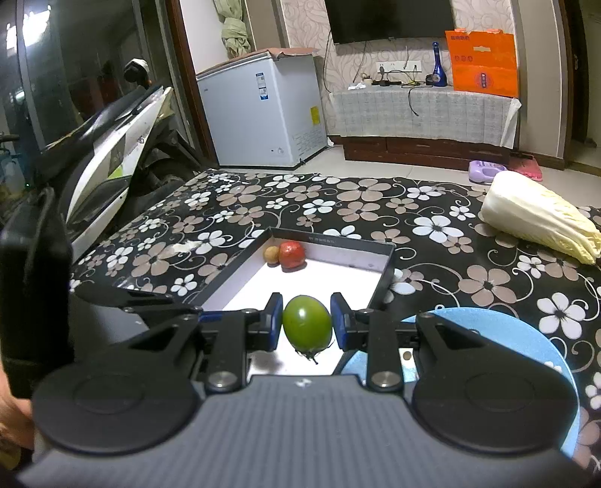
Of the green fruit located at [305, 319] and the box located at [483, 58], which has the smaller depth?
the green fruit
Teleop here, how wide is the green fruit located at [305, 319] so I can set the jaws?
around 23 mm
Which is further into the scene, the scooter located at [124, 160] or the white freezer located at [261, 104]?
the white freezer
